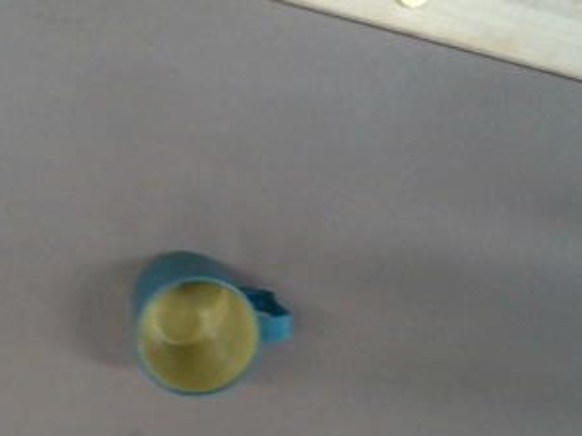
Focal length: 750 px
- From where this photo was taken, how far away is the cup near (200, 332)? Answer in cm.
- That's 55.4 cm.
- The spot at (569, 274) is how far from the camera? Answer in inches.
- About 25.4 in.
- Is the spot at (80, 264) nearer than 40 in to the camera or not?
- yes
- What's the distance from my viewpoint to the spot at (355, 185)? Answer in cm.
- I'd estimate 59.0 cm.
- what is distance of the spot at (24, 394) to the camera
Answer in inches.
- Roughly 21.7 in from the viewpoint.
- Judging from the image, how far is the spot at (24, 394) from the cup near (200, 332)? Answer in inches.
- About 5.8 in, straight-line.
